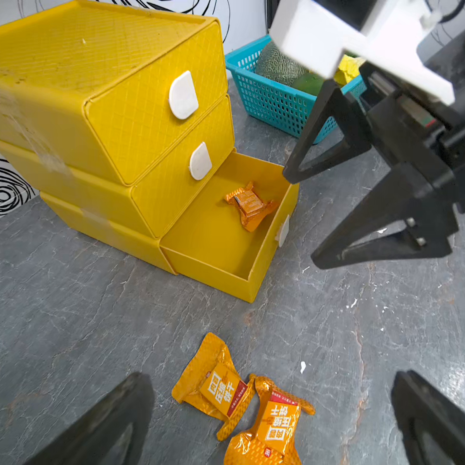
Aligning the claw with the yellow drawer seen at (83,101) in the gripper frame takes 13.0 cm to the left and 8.4 cm up.
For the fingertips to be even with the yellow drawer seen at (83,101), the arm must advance 13.7 cm.
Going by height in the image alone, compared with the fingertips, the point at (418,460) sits lower.
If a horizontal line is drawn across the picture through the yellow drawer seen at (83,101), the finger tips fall below it.
